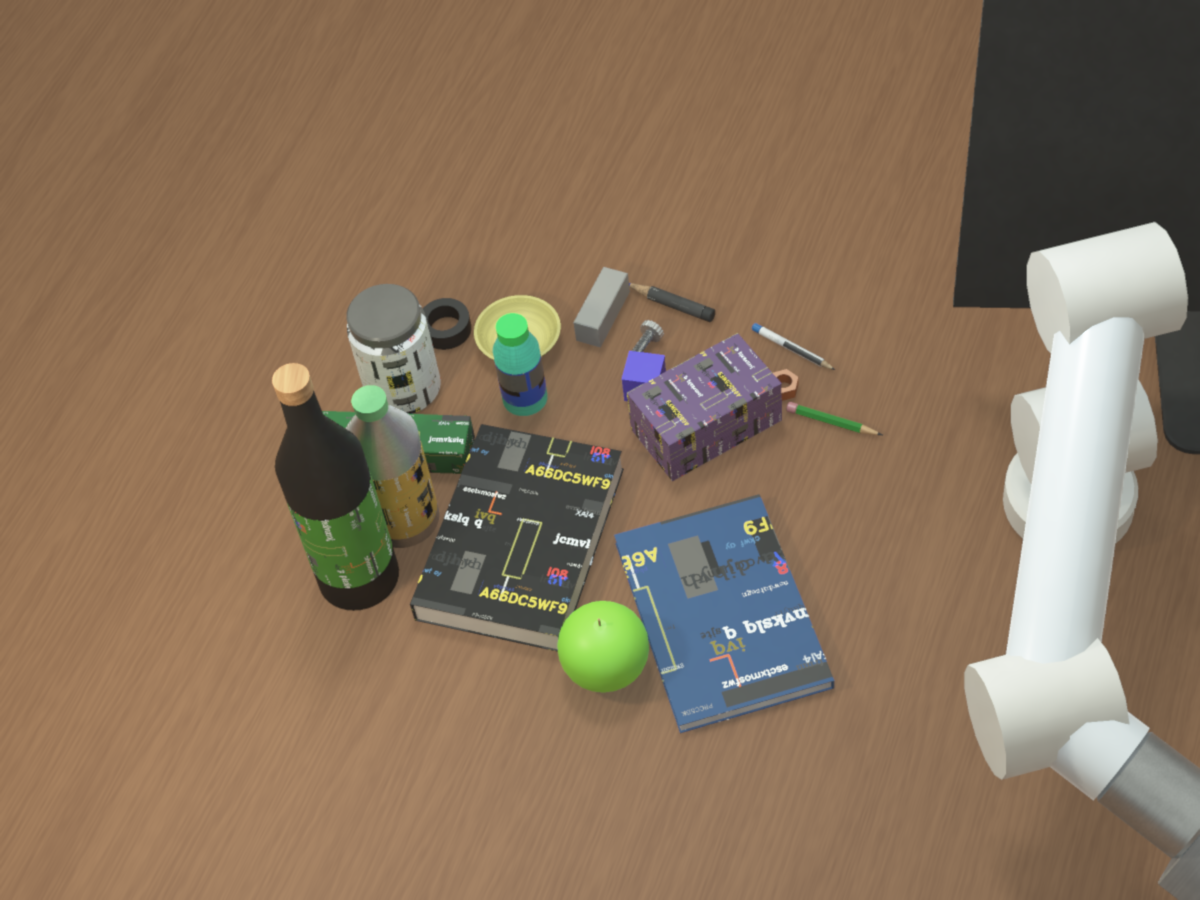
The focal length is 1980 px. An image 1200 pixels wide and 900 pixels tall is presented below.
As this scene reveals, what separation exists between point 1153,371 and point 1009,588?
285 mm

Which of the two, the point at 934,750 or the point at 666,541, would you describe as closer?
the point at 934,750

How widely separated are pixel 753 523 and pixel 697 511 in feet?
0.174

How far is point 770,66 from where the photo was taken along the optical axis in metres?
2.168

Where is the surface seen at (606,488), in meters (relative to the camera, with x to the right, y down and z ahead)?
(0.006, 0.036, 1.827)

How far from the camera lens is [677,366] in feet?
6.116

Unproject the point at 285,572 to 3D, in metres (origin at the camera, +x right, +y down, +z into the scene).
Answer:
(-0.292, 0.114, 1.838)

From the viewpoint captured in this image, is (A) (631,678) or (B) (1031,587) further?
(A) (631,678)

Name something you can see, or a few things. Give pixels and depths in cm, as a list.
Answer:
- book (518, 537): 180.4 cm

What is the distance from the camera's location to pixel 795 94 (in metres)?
2.140

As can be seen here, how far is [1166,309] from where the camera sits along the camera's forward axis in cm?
154.2

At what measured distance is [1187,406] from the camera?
1.851 m

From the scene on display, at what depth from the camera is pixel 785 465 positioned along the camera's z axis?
73.31 inches

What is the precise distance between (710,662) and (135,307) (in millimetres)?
733

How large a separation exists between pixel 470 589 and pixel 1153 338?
0.704 metres

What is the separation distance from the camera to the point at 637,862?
164.4 centimetres

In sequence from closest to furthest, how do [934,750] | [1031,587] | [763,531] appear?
[1031,587], [934,750], [763,531]

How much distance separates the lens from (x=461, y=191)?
2.098 metres
